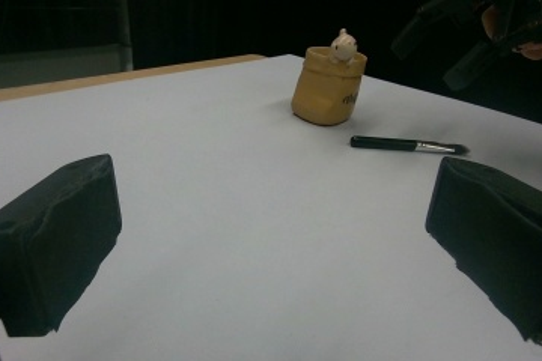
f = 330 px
How far is the tan cup from me, looking through this camera? Reply in plain English.
Looks like 373 mm.

Do you know how wide the tan cup is? Reply in plain English.
About 72 mm.

